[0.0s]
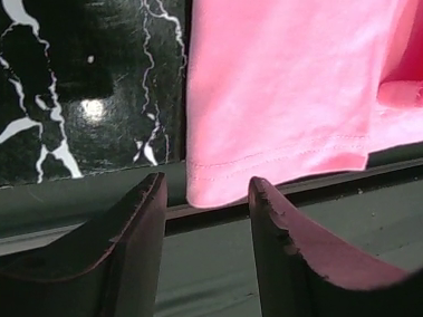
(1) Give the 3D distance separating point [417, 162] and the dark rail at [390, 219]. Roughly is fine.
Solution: 4 cm
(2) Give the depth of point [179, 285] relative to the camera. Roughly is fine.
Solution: 25 cm
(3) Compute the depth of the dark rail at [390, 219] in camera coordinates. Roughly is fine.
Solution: 31 cm
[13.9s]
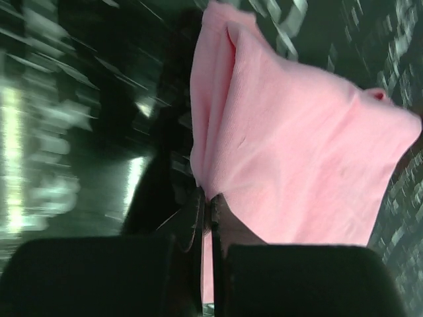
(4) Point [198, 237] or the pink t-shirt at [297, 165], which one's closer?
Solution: point [198, 237]
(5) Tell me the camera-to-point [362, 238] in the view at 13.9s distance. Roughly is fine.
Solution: 29 cm
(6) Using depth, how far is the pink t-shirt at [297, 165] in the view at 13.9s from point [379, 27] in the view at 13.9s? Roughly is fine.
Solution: 14 cm
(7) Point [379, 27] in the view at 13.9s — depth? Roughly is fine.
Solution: 21 cm
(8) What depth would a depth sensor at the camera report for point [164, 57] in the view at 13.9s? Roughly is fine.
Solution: 15 cm
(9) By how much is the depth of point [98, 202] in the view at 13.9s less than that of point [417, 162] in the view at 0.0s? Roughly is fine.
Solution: 13 cm
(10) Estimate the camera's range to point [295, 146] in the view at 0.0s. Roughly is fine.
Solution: 22 cm
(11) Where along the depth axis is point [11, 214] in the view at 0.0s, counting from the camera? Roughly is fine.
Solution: 18 cm
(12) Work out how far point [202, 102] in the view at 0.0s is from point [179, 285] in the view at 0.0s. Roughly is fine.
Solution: 11 cm
